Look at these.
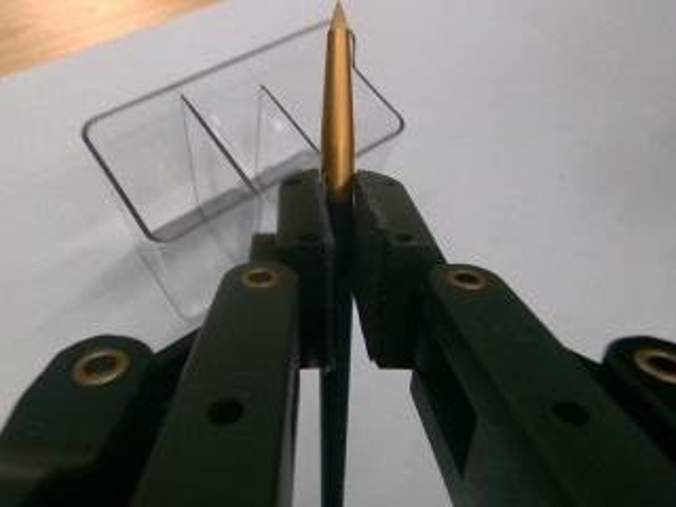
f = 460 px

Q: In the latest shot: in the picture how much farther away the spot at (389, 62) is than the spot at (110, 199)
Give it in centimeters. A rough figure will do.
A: 9 cm
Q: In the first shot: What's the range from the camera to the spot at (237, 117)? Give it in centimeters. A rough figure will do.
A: 22 cm
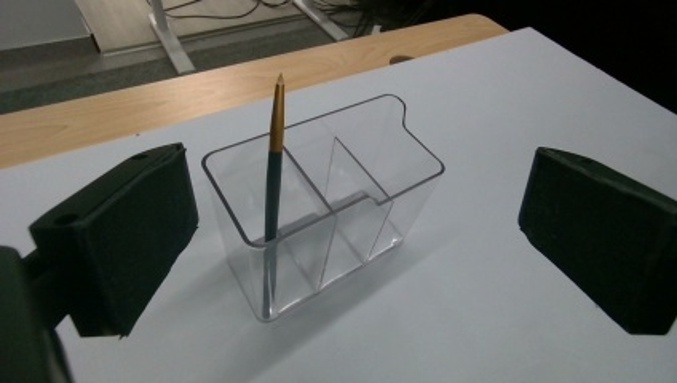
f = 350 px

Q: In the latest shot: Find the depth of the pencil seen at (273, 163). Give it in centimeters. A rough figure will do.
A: 19 cm
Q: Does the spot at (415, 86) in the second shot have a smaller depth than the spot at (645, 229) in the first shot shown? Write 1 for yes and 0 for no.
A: 0
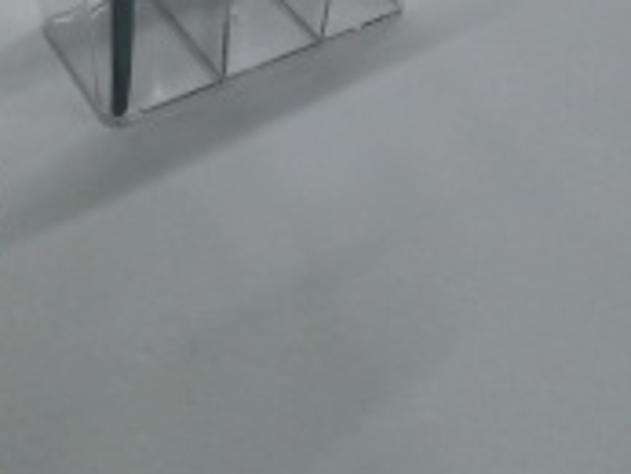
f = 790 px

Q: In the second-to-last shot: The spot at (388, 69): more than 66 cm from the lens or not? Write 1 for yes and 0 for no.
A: 0
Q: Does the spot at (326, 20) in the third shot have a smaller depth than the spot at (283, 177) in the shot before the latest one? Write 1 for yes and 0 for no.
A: 0
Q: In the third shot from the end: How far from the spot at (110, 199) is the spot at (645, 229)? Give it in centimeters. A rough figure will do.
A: 36 cm
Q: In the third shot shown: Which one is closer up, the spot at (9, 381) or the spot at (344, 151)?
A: The spot at (9, 381)
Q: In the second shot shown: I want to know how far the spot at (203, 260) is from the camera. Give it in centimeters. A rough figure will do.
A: 24 cm
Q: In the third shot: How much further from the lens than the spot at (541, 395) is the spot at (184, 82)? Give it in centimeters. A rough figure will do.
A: 3 cm
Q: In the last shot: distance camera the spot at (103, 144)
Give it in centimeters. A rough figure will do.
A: 25 cm
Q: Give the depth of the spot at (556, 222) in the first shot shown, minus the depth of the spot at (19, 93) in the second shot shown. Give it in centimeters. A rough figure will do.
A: -87 cm
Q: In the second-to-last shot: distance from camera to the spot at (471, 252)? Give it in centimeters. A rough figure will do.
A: 28 cm
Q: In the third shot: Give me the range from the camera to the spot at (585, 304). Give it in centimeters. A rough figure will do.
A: 24 cm
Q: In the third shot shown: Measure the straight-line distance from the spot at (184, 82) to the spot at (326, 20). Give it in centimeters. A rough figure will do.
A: 6 cm
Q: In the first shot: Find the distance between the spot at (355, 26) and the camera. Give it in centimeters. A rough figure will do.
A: 36 cm
